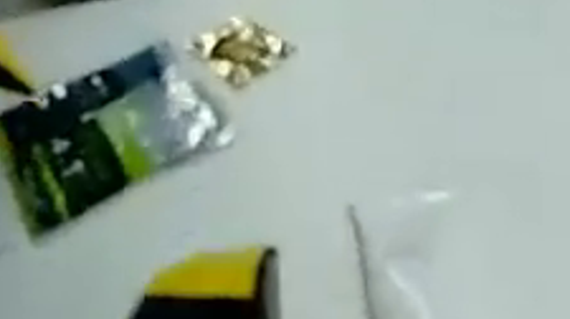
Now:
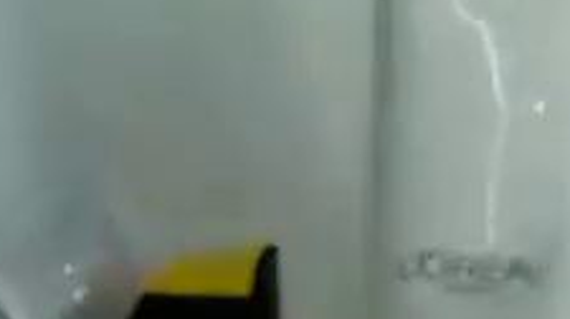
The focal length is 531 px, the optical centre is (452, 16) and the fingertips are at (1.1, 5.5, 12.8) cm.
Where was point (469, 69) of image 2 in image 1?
[414, 307]
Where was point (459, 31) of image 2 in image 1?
[400, 294]
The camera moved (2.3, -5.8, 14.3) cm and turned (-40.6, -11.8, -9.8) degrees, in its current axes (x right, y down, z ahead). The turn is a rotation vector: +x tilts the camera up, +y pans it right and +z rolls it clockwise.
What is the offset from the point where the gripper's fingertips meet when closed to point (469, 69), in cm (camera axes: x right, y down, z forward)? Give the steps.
In image 1: (414, 307)
Lens distortion: too large to triangulate
Estimated depth ≈ 14.8 cm
Right of the camera = (x - centre x) * depth / focal length = (469 - 452) * 14.8 / 531 = 0.5 cm
Down from the camera = (y - centre y) * depth / focal length = (69 - 16) * 14.8 / 531 = 1.5 cm
From the fingertips = (right, down, depth) - fingertips = (0.5, 1.5, 14.8) - (1.1, 5.5, 12.8) = (-0.6, -4.0, 2.0) cm
Between the fingers? no
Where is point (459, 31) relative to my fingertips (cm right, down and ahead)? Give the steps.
In image 1: (400, 294)
Lens distortion: too large to triangulate
Estimated depth ≈ 15.0 cm
Right of the camera = (x - centre x) * depth / focal length = (459 - 452) * 15.0 / 531 = 0.2 cm
Down from the camera = (y - centre y) * depth / focal length = (31 - 16) * 15.0 / 531 = 0.4 cm
From the fingertips = (right, down, depth) - fingertips = (0.2, 0.4, 15.0) - (1.1, 5.5, 12.8) = (-0.9, -5.1, 2.2) cm
Between the fingers? no
